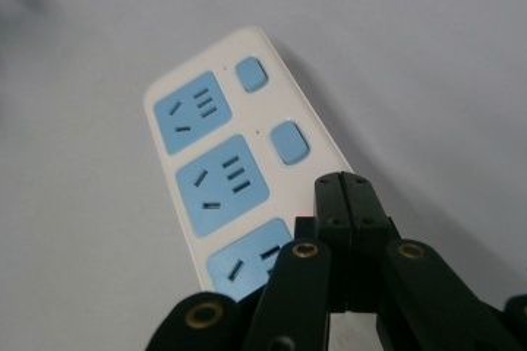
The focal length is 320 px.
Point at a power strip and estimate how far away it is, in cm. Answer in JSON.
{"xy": [217, 160], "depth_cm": 13.3}
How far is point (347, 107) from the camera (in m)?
0.160
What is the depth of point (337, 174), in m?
0.110
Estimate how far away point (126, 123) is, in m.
0.197
